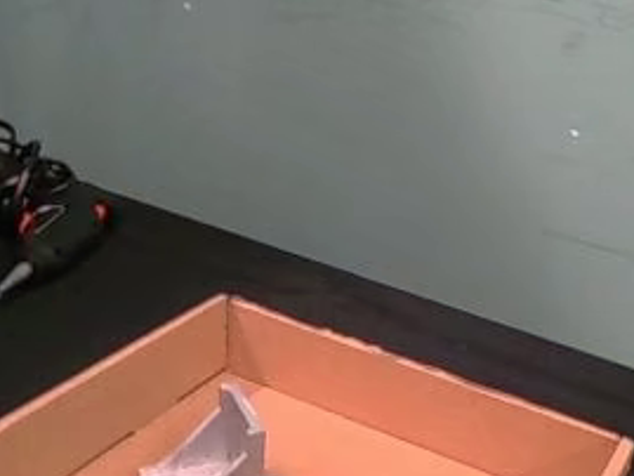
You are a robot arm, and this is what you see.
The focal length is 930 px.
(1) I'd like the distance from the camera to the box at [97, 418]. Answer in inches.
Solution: The depth is 15.0 in.
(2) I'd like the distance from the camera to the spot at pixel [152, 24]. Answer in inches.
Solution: The depth is 37.7 in.
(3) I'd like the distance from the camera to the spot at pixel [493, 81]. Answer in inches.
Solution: The depth is 30.2 in.
